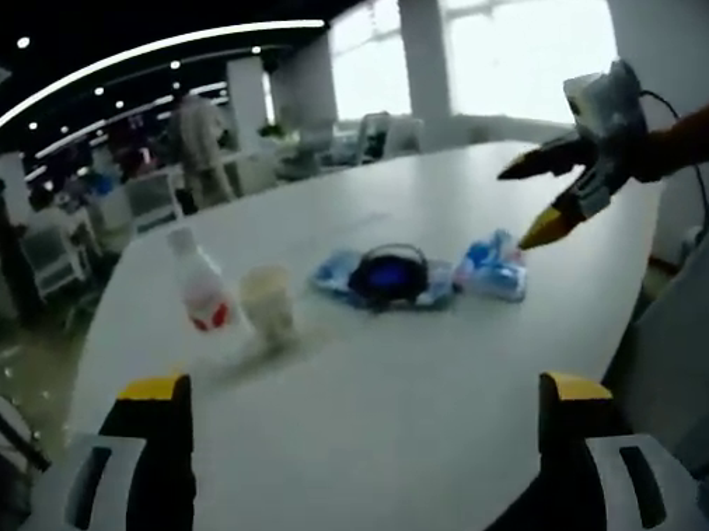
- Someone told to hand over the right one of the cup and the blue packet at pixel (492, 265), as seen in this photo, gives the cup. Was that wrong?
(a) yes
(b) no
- a
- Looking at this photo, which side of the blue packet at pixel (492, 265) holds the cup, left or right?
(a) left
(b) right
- a
